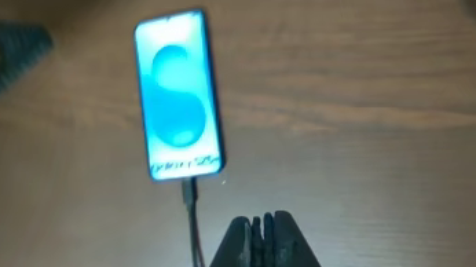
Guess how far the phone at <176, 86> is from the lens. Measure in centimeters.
43.5
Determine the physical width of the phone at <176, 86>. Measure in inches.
3.0
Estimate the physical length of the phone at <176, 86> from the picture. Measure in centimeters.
15.8
